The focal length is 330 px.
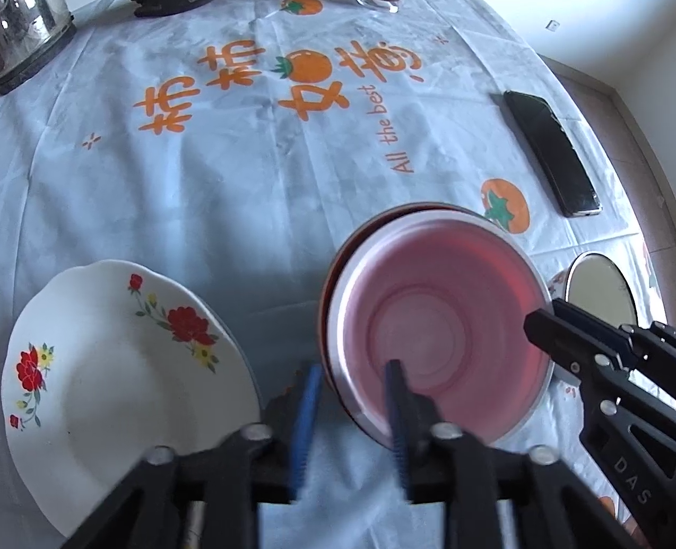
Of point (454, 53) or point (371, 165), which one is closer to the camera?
point (371, 165)

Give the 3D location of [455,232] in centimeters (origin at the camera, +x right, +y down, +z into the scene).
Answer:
(5.9, -2.2, 15.5)

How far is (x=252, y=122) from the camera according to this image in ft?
0.767

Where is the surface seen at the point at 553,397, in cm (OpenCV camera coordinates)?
(17.1, 9.6, 20.2)

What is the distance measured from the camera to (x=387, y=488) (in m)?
0.169

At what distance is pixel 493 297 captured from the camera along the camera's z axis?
163mm

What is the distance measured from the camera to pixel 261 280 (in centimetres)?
19.8

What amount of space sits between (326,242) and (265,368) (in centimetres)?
8.9

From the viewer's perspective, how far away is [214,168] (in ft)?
0.711

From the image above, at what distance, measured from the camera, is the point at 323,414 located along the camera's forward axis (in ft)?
0.589

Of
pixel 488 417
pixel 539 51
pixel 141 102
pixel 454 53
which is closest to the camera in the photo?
pixel 488 417

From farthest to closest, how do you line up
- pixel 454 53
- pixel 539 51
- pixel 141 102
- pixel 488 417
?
pixel 539 51 > pixel 454 53 > pixel 141 102 > pixel 488 417

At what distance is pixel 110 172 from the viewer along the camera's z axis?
0.205m

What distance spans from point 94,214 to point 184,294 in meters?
0.134

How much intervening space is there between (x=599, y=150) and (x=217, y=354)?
1.608 ft

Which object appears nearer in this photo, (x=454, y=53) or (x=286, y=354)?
(x=286, y=354)

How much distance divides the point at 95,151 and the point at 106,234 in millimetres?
91

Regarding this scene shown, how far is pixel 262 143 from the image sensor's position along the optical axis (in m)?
0.229

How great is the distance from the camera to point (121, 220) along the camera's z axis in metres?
0.195

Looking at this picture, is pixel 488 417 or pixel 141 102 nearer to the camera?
pixel 488 417

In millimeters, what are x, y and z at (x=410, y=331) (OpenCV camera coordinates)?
(40, 32, 176)

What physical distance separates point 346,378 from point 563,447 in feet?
0.719

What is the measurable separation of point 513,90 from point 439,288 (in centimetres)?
31.1
